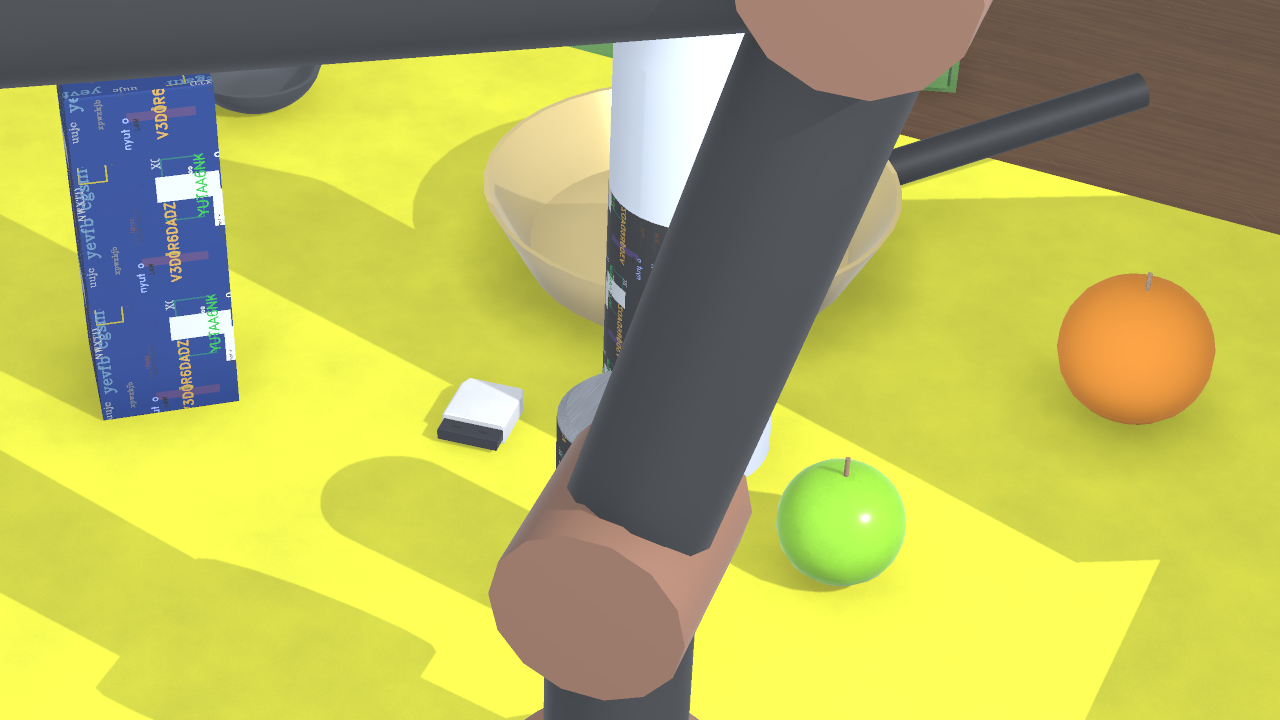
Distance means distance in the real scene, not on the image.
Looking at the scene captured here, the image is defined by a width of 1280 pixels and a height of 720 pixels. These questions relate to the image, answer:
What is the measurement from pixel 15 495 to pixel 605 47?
2.369 metres

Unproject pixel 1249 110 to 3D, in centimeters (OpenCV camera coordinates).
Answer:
(90.4, -37.0, 343.8)

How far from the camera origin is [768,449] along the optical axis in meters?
1.198

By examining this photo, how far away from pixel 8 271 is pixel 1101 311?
0.606m

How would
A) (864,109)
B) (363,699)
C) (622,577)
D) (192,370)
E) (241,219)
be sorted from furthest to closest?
(241,219), (192,370), (363,699), (622,577), (864,109)

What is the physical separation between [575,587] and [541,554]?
1.8 centimetres

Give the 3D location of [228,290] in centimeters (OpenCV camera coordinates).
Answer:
(-20.9, -3.5, 117.7)

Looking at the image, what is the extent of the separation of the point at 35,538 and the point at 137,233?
0.514 ft

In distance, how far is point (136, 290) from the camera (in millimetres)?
1161

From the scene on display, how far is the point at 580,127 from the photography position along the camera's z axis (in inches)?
55.31

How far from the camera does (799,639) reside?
3.555 ft

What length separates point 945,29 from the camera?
67.8 centimetres

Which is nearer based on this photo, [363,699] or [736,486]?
[736,486]

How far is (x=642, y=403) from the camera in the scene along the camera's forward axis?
0.814 m

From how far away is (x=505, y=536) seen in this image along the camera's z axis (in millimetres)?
1137

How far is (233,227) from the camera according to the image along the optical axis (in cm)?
135.5

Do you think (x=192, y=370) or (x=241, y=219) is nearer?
(x=192, y=370)
